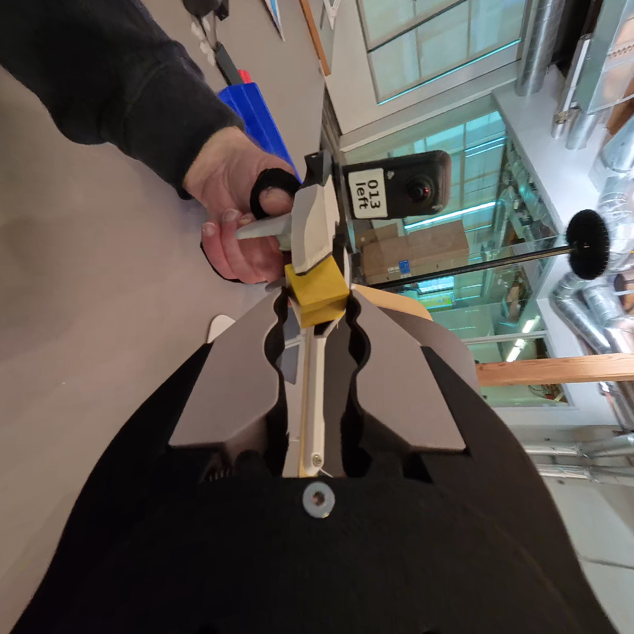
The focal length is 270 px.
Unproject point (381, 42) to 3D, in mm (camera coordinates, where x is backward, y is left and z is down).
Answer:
(-3892, -940, -4017)

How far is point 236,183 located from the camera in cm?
20.9

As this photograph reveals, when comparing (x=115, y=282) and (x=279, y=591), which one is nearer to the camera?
(x=279, y=591)

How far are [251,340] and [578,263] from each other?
2.236 m

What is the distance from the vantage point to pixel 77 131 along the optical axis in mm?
208

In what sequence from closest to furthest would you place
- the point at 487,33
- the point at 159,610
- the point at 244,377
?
the point at 159,610, the point at 244,377, the point at 487,33

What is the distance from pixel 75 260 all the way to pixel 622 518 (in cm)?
510.2

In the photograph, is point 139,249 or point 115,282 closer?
point 115,282

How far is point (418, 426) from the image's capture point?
0.067 m

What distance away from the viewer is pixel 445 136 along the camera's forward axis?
4.631 m

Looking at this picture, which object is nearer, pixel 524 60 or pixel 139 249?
pixel 139 249

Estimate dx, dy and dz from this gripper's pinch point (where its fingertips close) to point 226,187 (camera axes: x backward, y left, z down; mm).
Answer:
(-62, 73, -90)

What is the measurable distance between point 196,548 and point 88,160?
0.402 metres

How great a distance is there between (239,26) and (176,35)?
342mm

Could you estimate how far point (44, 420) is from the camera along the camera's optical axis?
0.228 meters

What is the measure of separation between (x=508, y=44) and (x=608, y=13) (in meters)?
2.191

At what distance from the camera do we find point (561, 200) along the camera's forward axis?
287.8 centimetres

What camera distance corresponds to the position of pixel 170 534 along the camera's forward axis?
4.5 centimetres

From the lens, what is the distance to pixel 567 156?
307.0 cm

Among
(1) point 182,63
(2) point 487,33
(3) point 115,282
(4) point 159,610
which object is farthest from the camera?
(2) point 487,33

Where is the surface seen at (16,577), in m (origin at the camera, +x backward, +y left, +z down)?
(-0.201, 0.227, 0.196)

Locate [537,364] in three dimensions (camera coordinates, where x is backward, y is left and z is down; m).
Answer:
(-2.301, -1.910, 0.410)

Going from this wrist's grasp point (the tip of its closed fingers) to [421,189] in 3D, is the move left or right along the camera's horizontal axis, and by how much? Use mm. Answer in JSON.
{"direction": "right", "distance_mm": 81}

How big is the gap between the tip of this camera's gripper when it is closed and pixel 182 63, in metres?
0.217

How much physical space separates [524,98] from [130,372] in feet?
18.238

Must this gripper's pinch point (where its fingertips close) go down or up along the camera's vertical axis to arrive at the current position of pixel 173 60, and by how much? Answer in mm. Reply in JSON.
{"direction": "up", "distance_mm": 178}

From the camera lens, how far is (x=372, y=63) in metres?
4.100
